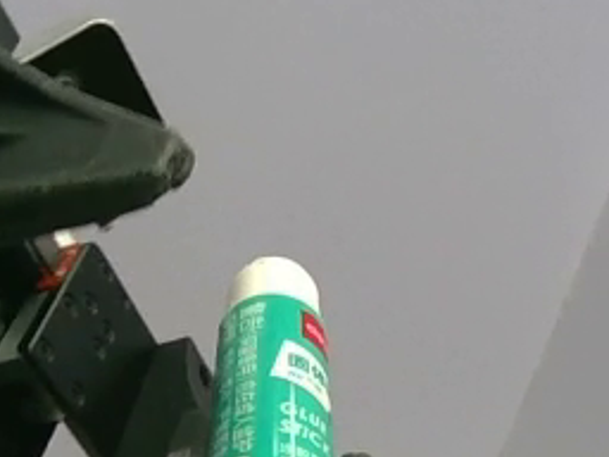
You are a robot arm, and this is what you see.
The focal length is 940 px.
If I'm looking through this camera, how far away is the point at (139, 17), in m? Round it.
Roughly 0.62m.
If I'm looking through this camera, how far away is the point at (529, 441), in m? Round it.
Roughly 0.89m.
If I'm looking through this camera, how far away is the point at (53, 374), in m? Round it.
Roughly 0.23m.
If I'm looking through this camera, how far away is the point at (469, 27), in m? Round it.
Roughly 0.72m.
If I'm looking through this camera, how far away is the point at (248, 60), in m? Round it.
Roughly 0.66m.
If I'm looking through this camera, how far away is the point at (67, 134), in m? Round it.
Roughly 0.15m.
